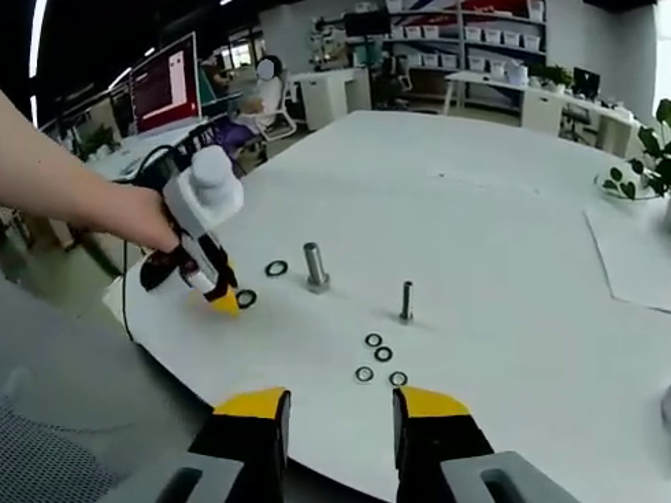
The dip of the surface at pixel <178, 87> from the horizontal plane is 76°.
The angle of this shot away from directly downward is 51°.
